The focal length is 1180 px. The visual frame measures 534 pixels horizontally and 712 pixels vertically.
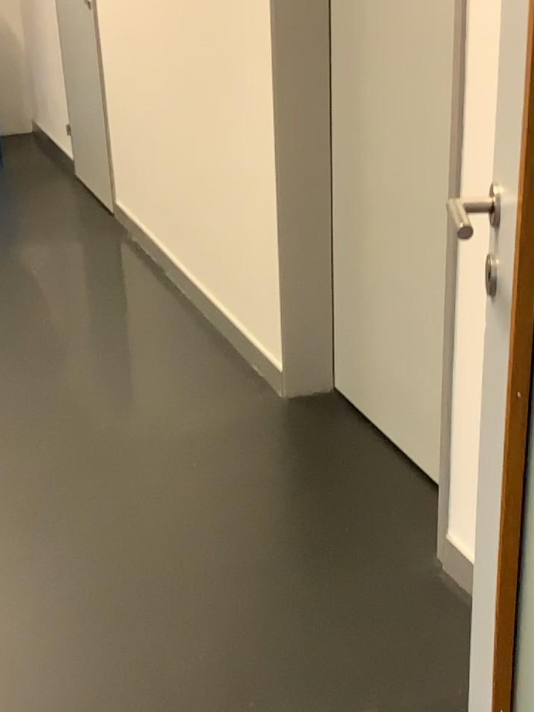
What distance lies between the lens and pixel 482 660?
1598 millimetres

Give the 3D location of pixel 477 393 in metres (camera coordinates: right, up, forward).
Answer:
(0.27, -0.05, 1.55)

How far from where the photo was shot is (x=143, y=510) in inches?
113

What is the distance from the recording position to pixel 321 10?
315 cm

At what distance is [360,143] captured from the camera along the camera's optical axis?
307 centimetres

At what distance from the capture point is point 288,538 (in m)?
2.72

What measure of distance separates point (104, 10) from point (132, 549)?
10.1 ft

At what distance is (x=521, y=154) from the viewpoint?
4.29 ft

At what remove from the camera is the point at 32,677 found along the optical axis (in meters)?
2.25

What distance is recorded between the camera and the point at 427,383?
116 inches

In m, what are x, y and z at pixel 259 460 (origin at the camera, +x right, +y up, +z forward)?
(-0.02, -0.28, 3.11)

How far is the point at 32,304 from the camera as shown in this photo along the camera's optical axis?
440 centimetres

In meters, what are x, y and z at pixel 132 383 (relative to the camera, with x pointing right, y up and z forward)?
(-0.42, -0.08, 3.66)
